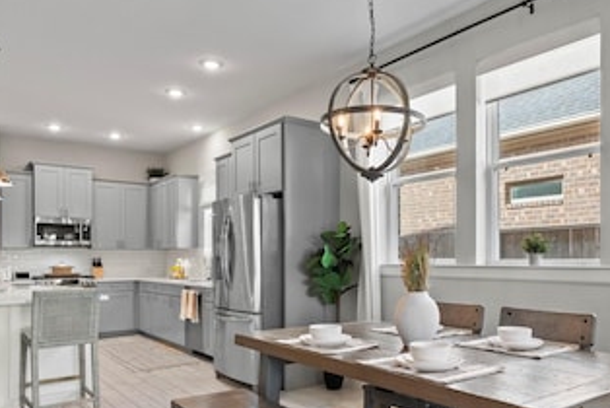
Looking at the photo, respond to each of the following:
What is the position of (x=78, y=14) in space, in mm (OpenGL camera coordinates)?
(-1601, 1330, -4144)

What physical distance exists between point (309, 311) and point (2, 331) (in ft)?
7.79

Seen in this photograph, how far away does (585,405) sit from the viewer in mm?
1376

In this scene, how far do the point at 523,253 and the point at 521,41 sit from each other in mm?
1388

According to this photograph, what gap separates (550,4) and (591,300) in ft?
6.02

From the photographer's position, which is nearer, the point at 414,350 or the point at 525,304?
the point at 414,350

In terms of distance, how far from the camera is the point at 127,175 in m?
8.69

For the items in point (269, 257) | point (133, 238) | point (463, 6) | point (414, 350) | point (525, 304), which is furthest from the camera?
point (133, 238)

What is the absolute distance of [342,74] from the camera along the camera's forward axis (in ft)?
16.5

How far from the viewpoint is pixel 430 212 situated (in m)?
4.26

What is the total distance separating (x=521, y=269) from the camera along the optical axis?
3.26m

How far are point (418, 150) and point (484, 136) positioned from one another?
0.74 meters

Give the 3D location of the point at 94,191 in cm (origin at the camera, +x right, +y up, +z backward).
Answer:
(-297, 12, -791)

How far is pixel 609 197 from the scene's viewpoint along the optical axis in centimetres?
285

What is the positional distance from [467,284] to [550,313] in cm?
120

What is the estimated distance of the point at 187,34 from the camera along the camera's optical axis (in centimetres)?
442

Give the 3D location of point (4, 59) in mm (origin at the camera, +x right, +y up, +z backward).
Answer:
(-2594, 1224, -5054)

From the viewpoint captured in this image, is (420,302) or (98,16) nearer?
(420,302)

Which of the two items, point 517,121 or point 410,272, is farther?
point 517,121

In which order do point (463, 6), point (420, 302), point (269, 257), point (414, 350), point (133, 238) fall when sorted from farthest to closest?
point (133, 238)
point (269, 257)
point (463, 6)
point (420, 302)
point (414, 350)

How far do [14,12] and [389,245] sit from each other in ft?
10.8

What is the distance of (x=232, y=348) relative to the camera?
4.83 m

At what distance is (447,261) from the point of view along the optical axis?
400 cm
